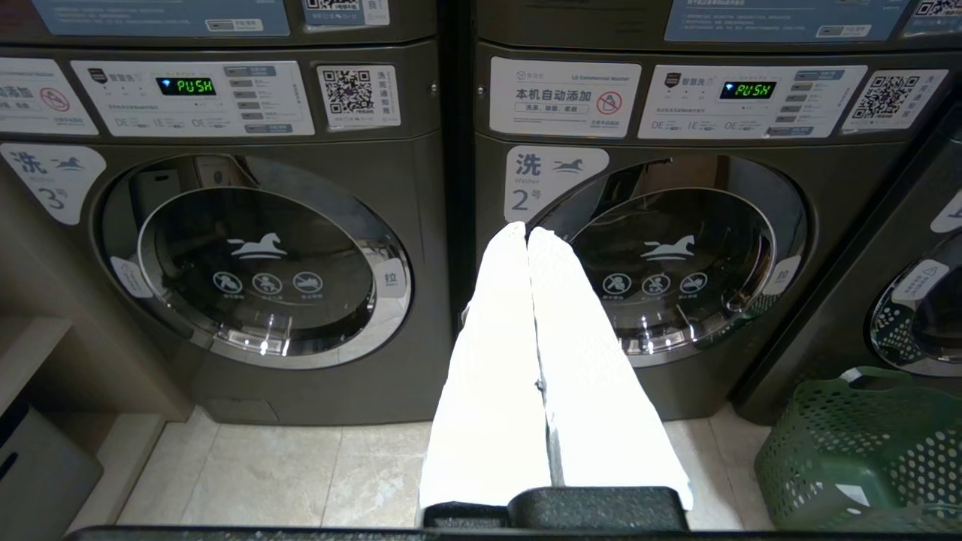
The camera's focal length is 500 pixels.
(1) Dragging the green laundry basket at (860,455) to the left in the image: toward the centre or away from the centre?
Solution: Toward the centre.
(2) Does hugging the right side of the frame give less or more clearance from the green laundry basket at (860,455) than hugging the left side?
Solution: Less.
